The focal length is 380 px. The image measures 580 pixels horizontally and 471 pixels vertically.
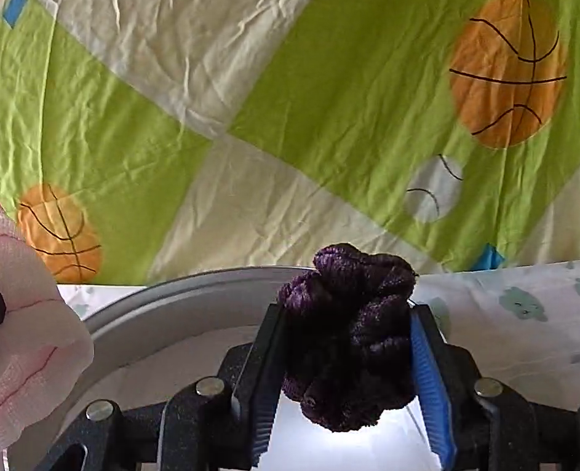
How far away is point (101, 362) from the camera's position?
0.888 ft

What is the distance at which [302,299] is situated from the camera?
0.399 ft

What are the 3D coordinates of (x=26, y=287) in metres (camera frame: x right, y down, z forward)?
(-0.129, 0.026, 0.150)

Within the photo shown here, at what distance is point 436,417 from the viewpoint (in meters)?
0.076

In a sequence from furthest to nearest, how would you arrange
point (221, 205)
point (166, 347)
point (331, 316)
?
point (221, 205), point (166, 347), point (331, 316)

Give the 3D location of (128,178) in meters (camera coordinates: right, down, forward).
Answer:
(-0.178, -0.060, 0.382)

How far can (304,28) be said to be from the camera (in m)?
0.307

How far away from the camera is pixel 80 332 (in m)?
0.160

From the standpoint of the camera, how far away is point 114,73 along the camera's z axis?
1.091 feet

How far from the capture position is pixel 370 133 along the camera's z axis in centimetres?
35.8

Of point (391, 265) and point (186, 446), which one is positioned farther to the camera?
point (391, 265)

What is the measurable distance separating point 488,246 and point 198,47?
368 millimetres

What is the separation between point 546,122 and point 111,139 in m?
0.457

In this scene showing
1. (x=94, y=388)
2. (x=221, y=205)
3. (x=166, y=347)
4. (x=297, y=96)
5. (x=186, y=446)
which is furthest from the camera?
(x=221, y=205)

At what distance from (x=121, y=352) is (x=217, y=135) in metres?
0.221

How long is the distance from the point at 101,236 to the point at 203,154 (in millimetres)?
174

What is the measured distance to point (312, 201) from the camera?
0.394m

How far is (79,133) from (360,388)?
0.391 metres

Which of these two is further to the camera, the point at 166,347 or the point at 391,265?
the point at 166,347

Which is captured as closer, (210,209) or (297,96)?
(297,96)

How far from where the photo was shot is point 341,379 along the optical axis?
11.2 centimetres

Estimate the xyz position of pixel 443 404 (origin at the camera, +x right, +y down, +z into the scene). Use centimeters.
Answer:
(3.2, 3.7, 7.1)

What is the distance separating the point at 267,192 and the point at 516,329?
27.8 cm
